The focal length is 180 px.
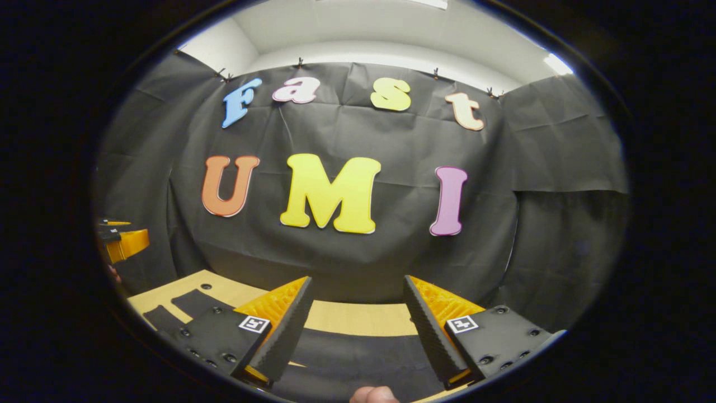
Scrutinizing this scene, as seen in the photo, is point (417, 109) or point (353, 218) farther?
point (417, 109)

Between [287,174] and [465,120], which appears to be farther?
[465,120]

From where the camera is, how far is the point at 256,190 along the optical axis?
58.5 centimetres

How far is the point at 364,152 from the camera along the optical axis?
632 mm

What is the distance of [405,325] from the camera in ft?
1.563

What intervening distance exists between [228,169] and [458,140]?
1.028 meters

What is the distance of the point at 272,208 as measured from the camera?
22.83 inches

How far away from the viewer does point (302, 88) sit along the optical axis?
0.678 meters

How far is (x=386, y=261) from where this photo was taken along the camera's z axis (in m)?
0.589

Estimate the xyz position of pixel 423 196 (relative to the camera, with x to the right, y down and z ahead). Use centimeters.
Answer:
(23.0, -4.0, 61.9)

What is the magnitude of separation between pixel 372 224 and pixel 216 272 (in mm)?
740

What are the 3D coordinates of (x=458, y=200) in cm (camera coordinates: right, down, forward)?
(39.9, -2.7, 64.2)

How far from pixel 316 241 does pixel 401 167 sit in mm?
424

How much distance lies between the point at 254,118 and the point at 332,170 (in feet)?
1.662

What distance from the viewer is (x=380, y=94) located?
0.713 m

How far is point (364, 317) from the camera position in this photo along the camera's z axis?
530 millimetres

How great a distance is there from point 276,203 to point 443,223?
617mm

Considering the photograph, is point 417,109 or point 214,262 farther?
point 417,109

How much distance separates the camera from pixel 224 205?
1.888 feet

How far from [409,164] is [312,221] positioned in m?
0.422

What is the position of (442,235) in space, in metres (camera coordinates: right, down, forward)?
(0.316, 0.127, 0.628)
